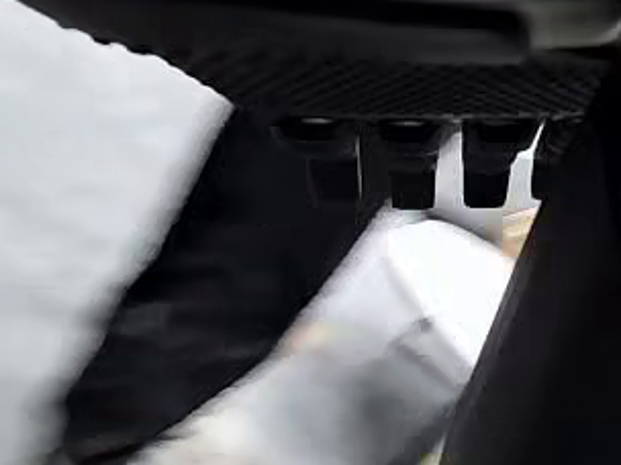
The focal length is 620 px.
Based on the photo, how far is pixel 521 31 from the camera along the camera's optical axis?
0.166 ft

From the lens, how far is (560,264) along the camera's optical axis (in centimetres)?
5.6

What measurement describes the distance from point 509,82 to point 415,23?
0.02 meters

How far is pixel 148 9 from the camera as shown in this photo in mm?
59

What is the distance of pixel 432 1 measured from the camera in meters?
0.05

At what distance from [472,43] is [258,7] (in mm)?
18

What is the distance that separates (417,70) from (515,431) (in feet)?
0.13

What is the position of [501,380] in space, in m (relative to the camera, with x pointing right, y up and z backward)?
(0.021, -0.016, -0.065)

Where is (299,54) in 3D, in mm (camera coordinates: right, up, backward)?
(-1, 17, -64)

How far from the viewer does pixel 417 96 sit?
7.4 cm

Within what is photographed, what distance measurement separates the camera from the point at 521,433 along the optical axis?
63mm

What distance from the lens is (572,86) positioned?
0.06 meters

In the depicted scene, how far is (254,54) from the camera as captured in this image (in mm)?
65

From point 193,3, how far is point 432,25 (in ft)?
0.07

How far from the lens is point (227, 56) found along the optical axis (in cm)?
6.7

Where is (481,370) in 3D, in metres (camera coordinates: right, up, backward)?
(0.020, -0.017, -0.071)
